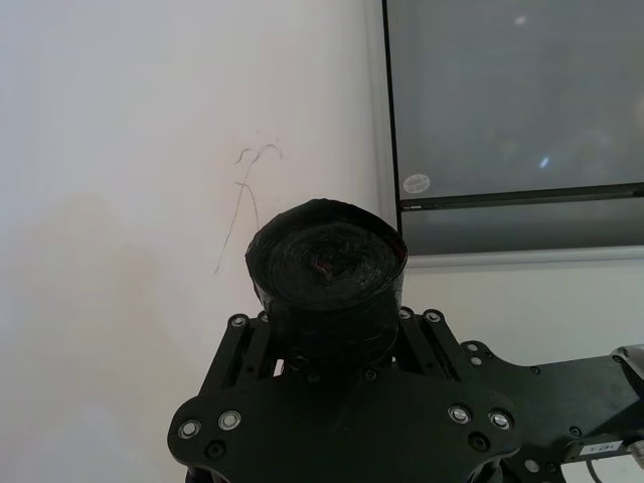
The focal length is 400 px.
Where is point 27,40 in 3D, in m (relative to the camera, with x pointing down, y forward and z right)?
(-0.083, 0.168, -0.127)

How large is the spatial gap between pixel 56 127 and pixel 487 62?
865 millimetres

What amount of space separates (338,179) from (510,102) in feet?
1.632

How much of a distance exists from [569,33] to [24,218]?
0.965 m

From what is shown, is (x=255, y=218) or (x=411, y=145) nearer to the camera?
(x=255, y=218)

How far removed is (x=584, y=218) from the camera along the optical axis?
3.095 feet

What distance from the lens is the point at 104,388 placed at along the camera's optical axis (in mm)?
244

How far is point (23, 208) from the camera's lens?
0.176 metres

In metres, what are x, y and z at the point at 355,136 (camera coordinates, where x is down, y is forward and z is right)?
(-0.179, 0.718, 0.058)

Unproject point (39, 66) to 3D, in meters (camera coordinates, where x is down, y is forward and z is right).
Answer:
(-0.074, 0.173, -0.125)

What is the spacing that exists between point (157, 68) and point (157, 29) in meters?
0.024

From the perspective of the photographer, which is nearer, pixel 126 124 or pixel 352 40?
pixel 126 124

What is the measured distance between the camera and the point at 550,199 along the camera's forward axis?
3.073 ft

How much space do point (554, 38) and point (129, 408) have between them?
955 millimetres

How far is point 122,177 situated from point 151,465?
0.213 meters

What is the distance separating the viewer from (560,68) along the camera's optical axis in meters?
0.819

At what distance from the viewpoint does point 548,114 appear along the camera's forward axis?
2.819 feet

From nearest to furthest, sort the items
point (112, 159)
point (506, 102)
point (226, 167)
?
point (112, 159)
point (226, 167)
point (506, 102)

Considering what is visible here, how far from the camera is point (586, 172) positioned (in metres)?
0.898

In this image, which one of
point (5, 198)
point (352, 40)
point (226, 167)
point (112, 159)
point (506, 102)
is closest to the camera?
point (5, 198)

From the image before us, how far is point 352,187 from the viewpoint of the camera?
28.15 inches

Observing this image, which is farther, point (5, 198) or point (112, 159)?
point (112, 159)

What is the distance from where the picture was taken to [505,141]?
35.29 inches
